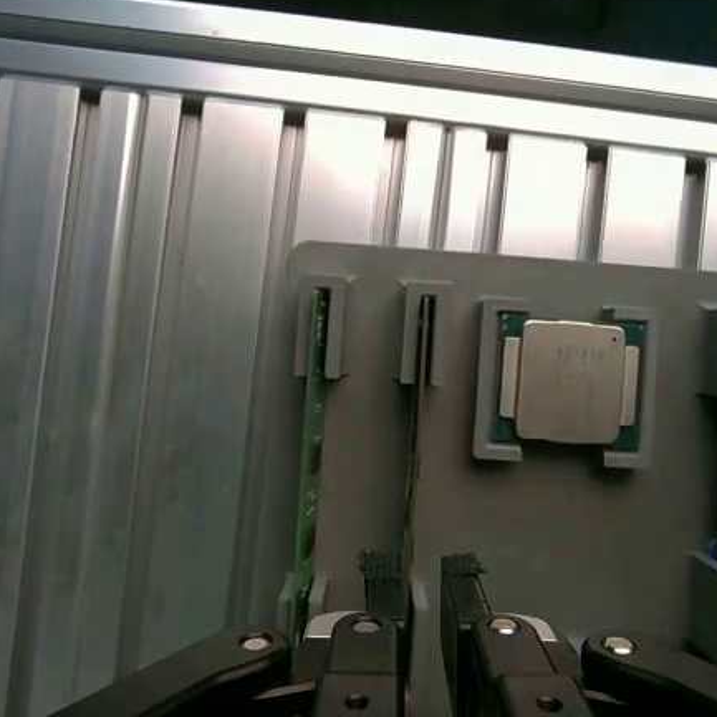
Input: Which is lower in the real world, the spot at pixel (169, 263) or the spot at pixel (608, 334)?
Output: the spot at pixel (169, 263)
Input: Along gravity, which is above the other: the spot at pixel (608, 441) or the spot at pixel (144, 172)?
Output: the spot at pixel (608, 441)
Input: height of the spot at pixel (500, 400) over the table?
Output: around 2cm
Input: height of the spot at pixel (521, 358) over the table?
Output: around 2cm
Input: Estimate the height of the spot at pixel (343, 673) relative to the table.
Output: around 16cm
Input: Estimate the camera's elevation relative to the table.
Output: around 25cm
